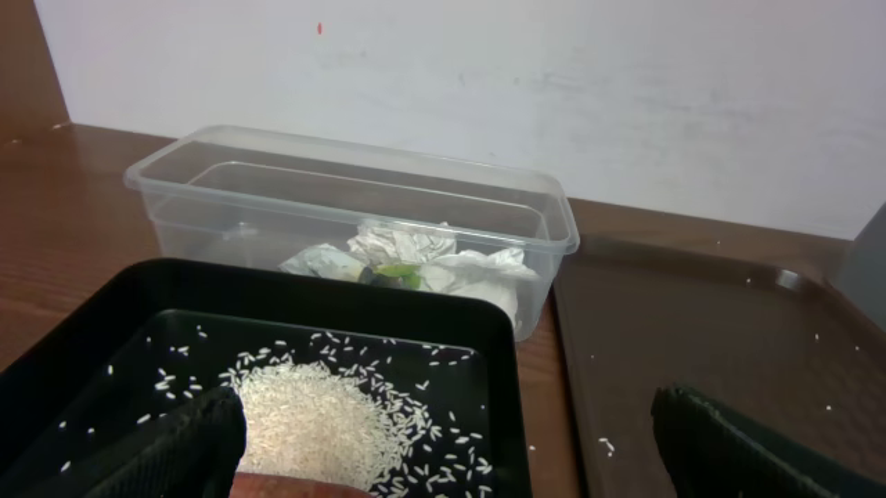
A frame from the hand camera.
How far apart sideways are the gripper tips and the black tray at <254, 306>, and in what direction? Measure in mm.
144 millimeters left
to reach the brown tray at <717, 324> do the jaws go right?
yes
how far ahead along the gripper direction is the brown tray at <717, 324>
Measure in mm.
268 millimeters
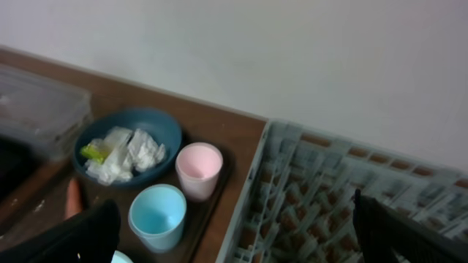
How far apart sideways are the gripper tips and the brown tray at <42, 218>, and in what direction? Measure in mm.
314 millimeters left
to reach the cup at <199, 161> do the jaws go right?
no
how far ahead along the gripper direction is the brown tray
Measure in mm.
218 millimeters
